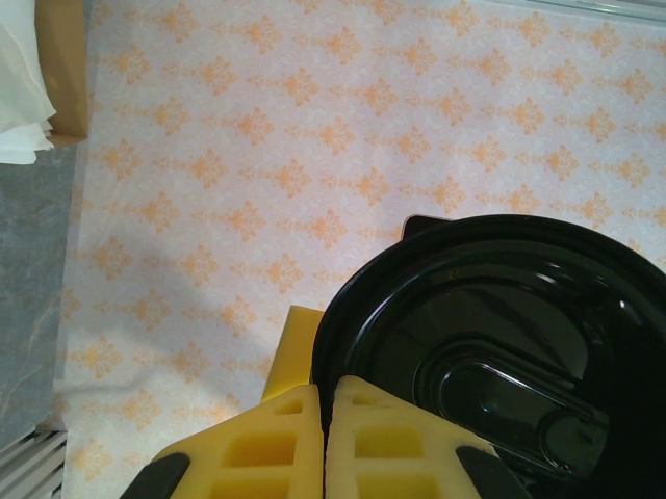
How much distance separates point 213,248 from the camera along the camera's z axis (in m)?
0.60

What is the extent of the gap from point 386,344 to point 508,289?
32 mm

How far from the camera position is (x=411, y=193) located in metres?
0.63

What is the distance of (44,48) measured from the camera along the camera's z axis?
401mm

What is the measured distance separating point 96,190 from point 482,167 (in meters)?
0.58

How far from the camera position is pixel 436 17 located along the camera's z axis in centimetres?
64.3

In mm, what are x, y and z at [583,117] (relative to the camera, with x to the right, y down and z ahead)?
(420, -218, 666)

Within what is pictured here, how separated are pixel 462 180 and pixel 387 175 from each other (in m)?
0.12

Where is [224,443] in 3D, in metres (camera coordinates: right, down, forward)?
(-0.017, 0.031, 0.066)

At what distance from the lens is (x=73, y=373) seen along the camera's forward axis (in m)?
0.57

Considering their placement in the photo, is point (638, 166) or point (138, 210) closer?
point (138, 210)

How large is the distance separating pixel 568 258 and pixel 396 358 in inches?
1.75

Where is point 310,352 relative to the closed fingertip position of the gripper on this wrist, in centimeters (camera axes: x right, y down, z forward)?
(-0.6, -0.7, 1.7)

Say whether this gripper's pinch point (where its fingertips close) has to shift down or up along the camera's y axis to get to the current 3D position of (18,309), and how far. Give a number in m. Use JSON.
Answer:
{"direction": "down", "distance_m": 0.029}

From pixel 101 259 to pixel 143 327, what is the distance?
114mm

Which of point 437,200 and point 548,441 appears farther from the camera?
point 437,200

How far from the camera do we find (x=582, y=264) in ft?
0.29

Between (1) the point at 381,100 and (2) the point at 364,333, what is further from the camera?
(1) the point at 381,100

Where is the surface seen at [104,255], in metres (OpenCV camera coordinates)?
(-0.319, 0.007, 0.581)

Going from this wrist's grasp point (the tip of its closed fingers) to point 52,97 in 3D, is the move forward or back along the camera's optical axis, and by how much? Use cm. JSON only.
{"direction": "forward", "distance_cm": 32.1}

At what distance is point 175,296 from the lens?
23.20 inches

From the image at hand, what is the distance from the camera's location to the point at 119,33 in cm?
59.2

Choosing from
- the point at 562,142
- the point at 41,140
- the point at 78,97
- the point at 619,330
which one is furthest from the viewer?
the point at 562,142

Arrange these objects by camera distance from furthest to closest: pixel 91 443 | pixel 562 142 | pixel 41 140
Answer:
1. pixel 562 142
2. pixel 91 443
3. pixel 41 140

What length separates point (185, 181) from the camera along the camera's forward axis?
59.6 cm

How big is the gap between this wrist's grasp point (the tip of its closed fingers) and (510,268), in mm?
51

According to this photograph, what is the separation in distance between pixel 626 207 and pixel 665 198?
0.07 metres
